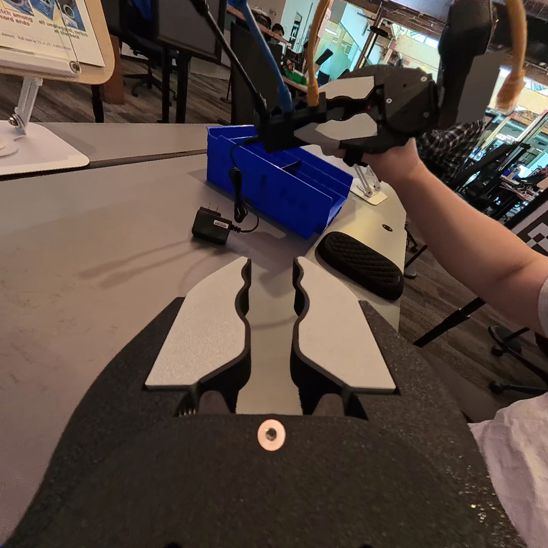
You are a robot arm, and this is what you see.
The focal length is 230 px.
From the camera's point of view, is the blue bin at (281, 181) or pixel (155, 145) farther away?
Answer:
pixel (155, 145)
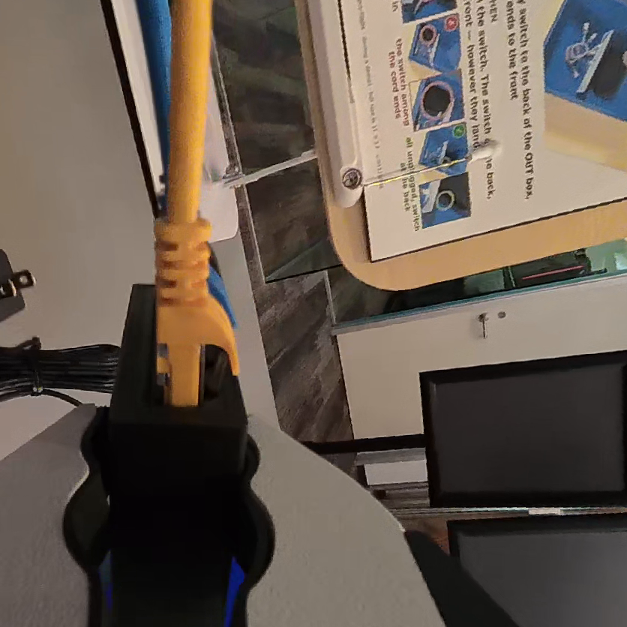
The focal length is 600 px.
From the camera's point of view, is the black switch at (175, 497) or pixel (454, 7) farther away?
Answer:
pixel (454, 7)
